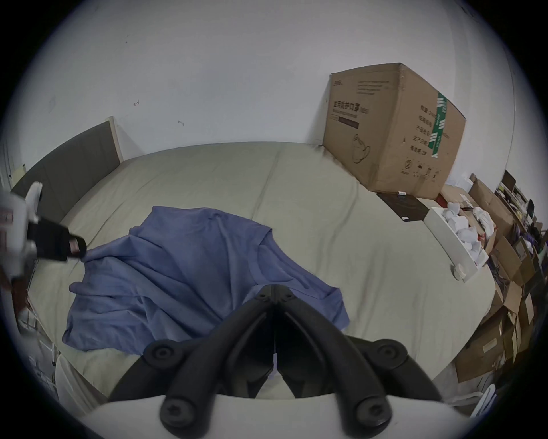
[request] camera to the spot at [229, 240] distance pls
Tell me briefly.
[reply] I'd estimate 0.32 m.
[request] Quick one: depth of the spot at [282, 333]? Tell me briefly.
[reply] Roughly 0.08 m.
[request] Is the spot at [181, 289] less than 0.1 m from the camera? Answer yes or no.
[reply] No.
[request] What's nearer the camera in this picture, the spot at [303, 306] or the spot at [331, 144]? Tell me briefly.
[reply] The spot at [303, 306] is the nearer one.
